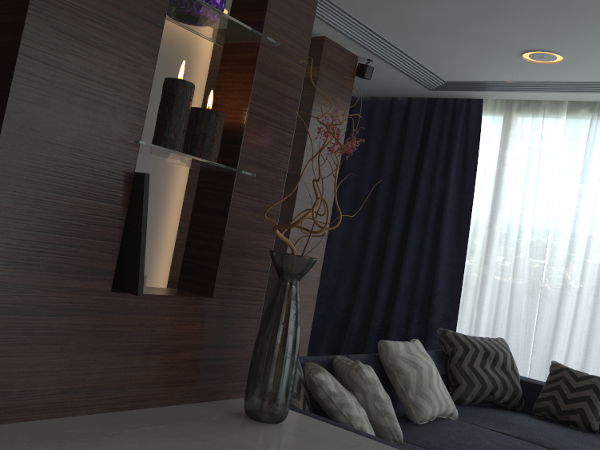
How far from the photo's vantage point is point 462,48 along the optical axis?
454cm

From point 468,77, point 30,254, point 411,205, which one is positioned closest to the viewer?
point 30,254

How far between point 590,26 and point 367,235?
294 centimetres

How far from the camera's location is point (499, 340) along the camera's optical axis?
486 cm

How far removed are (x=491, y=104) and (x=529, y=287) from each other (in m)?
1.53

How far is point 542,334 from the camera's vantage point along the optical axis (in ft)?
17.8

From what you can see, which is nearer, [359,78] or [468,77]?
[468,77]

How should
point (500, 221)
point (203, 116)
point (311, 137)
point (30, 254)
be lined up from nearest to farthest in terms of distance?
point (30, 254), point (203, 116), point (311, 137), point (500, 221)

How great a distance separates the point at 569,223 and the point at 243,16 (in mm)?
4462

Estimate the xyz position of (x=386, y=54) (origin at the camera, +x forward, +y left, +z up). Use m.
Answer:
(4.95, -0.61, 1.21)

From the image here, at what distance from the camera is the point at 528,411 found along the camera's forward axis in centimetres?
476

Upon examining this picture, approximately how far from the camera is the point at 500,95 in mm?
5564

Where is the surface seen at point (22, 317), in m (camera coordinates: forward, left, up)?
(1.13, 0.44, -0.15)

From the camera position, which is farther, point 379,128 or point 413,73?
point 379,128

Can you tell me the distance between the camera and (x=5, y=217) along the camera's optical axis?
108 cm

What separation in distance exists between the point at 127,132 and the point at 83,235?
0.20m

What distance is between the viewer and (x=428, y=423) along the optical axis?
3794mm

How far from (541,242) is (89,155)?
191 inches

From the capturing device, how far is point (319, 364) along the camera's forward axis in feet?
11.3

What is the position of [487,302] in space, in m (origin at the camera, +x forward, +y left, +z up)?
(5.68, -1.48, -0.61)

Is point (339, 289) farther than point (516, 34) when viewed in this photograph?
Yes

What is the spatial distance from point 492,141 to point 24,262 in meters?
5.15

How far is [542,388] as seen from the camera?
4.73 m
